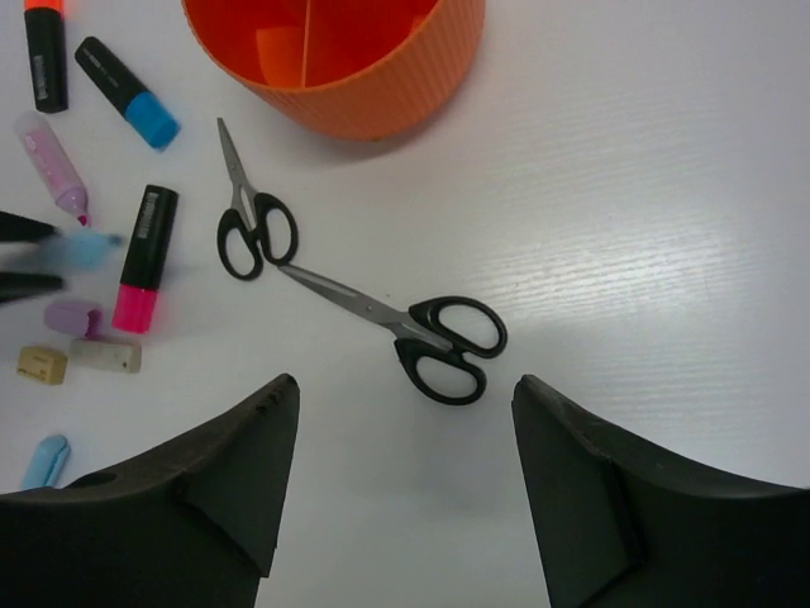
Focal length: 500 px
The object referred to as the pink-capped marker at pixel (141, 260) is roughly 10 centimeters long.
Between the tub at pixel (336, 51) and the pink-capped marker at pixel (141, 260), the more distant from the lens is the pink-capped marker.
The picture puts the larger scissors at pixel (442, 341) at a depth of 30 centimeters.
